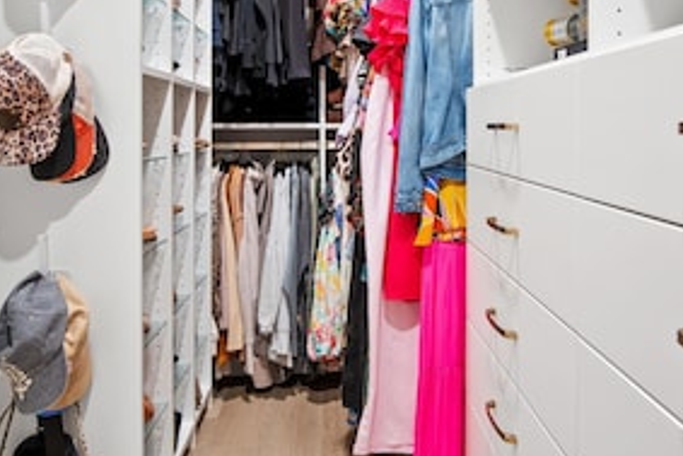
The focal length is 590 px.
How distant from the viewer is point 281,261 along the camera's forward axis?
95.3 inches

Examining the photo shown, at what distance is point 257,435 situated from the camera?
2.25 meters

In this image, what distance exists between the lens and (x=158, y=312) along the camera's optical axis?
1785 millimetres

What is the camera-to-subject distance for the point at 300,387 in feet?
8.67

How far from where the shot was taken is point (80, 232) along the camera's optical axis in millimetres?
1445

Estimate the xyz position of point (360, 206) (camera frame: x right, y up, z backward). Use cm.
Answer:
(7, 8, -181)

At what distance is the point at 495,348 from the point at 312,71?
1.60 meters

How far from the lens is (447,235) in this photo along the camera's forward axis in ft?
4.91

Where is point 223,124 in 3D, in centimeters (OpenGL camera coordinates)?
(-47, 44, -249)

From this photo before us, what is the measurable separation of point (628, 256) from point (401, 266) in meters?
0.99

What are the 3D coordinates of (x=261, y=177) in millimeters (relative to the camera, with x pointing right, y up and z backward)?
(-305, 221, -2457)

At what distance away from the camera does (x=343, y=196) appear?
192cm

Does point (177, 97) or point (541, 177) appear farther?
point (177, 97)

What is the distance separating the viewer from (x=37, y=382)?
1.32 metres

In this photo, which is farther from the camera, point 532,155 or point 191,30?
point 191,30

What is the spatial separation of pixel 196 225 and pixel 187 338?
0.39 metres

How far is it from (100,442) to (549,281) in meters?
1.13

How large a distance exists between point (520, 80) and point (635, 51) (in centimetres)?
41

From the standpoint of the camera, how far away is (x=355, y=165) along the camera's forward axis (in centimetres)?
186

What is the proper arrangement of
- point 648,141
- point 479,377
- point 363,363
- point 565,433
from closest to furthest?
point 648,141
point 565,433
point 479,377
point 363,363

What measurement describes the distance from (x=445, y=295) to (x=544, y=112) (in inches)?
27.7

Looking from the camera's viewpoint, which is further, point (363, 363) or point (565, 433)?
point (363, 363)

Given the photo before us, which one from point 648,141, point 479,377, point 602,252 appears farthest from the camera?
point 479,377
